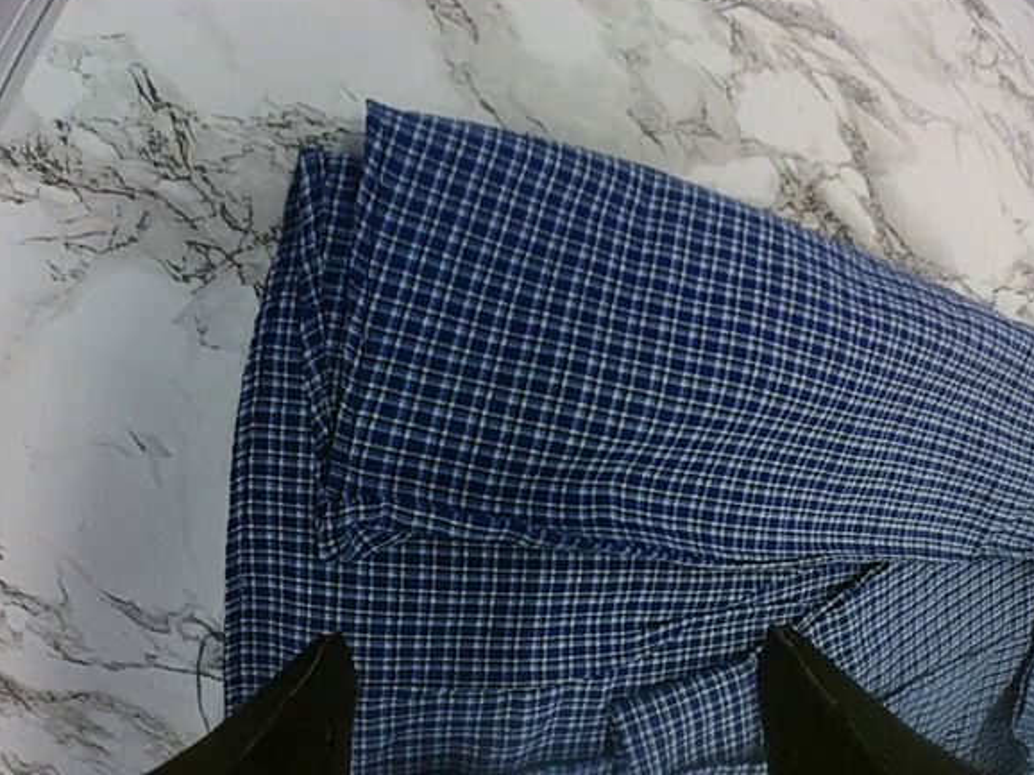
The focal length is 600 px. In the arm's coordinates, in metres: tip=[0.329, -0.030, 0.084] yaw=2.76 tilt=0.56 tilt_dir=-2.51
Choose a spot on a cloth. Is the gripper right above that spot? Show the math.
Cloth: at (585, 425)
Spot straight below the gripper: (475, 556)
Gap right in the image: about 0.027 m
Gap up in the image: about 0.038 m
Image right, in the arm's axes = (cos(yaw), sin(yaw)) = (cos(2.76), sin(2.76)) = (-0.928, 0.372)
Image up, in the arm's axes = (-sin(yaw), cos(yaw)) = (-0.372, -0.928)
Move = gap right * image right + gap up * image up = 0.027 * (-0.928, 0.372) + 0.038 * (-0.372, -0.928) = (-0.039, -0.025) m
New position = tip + move = (0.329, -0.030) + (-0.039, -0.025) = (0.290, -0.055) m
Distance to move = sqrt((-0.039)^2 + (-0.025)^2) = 0.046 m
Lined up (within 0.02 m)? 0.046 >= 0.02, so no
